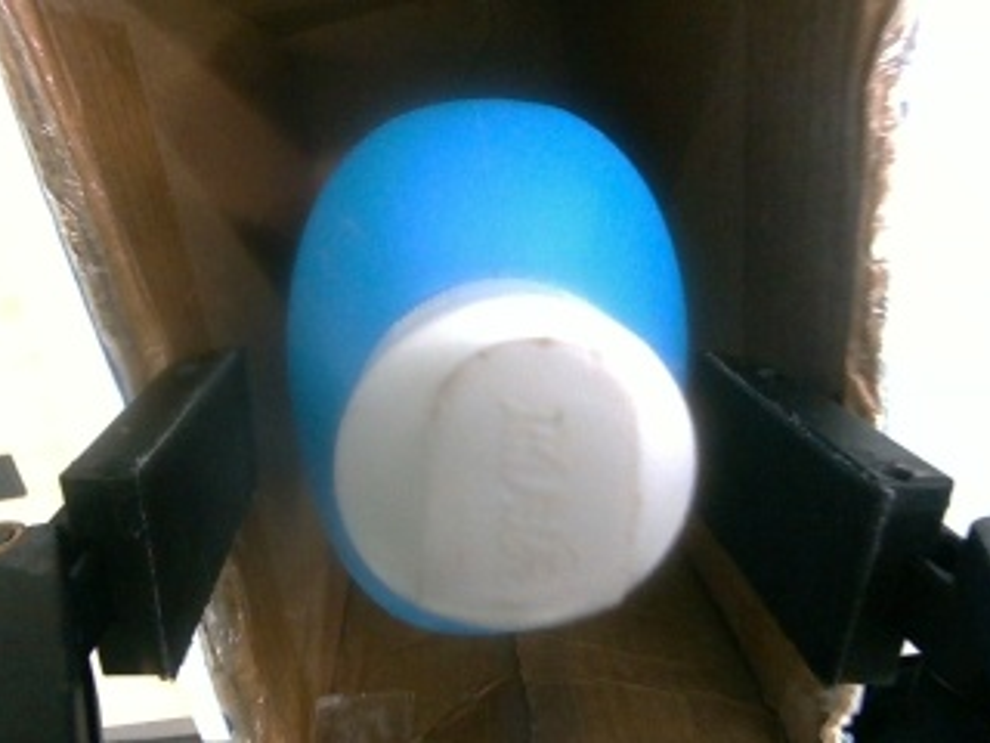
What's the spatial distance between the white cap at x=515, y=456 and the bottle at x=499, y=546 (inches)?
0.3 in
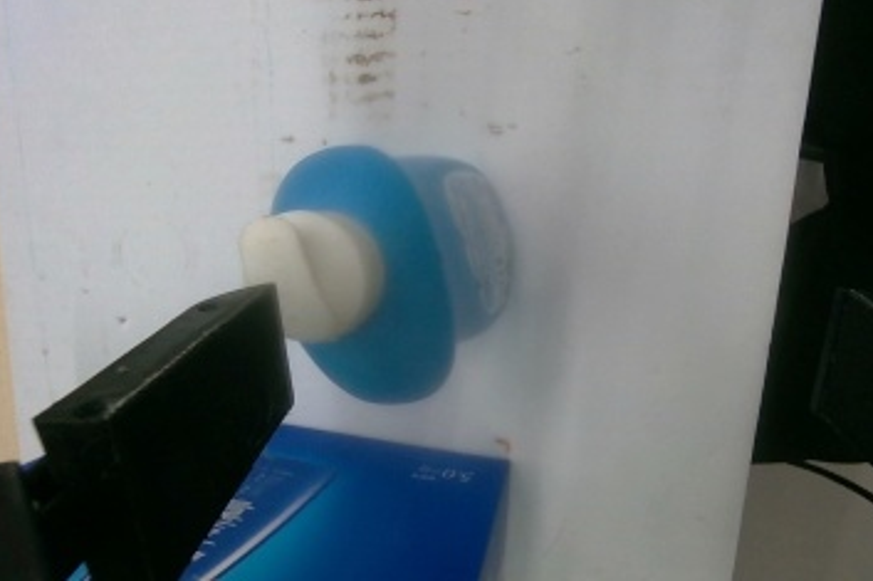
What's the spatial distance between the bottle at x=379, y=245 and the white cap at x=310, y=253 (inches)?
0.9 in
